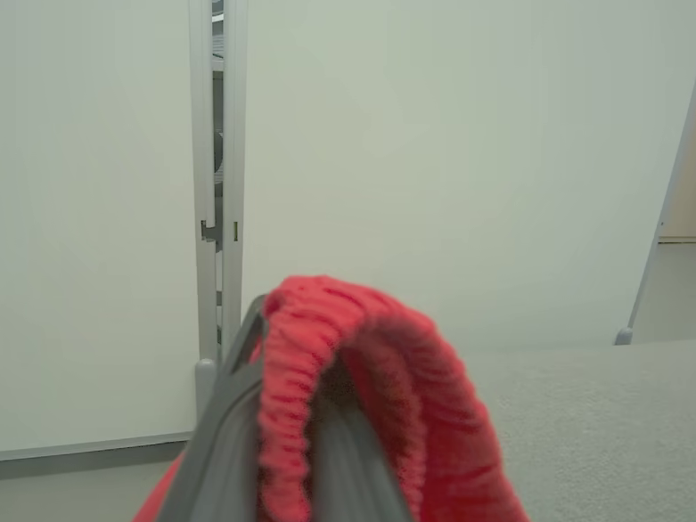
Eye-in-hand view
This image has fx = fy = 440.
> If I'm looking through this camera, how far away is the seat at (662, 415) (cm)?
51
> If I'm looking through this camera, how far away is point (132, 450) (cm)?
84
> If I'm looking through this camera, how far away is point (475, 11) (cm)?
79
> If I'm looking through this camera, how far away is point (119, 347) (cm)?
72
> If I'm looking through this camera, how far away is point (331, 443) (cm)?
7
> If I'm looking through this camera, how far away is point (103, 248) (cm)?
66
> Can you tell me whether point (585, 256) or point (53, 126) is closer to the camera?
point (53, 126)
